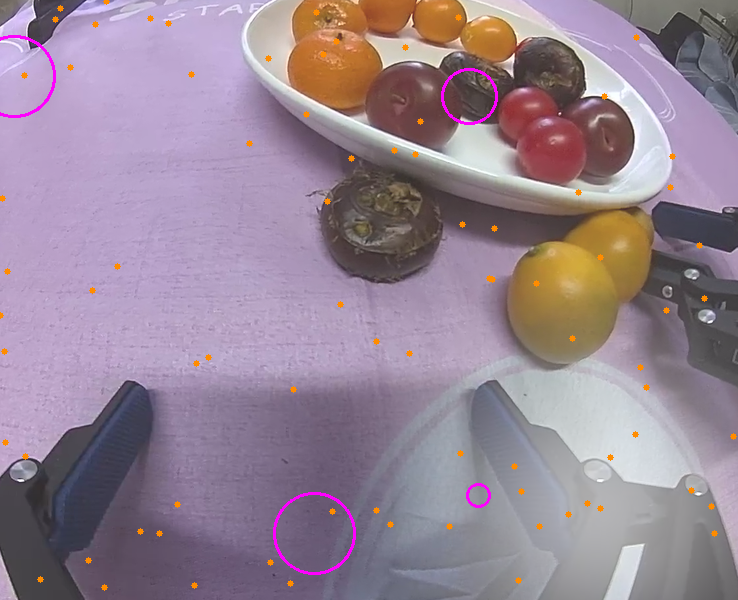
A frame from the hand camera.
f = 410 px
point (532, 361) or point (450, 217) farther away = point (450, 217)
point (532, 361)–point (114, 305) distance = 6 inches
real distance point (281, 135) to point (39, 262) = 5 inches
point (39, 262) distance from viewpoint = 5 inches
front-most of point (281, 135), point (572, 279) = point (572, 279)
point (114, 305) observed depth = 5 inches
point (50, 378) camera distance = 4 inches
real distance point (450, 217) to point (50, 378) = 6 inches
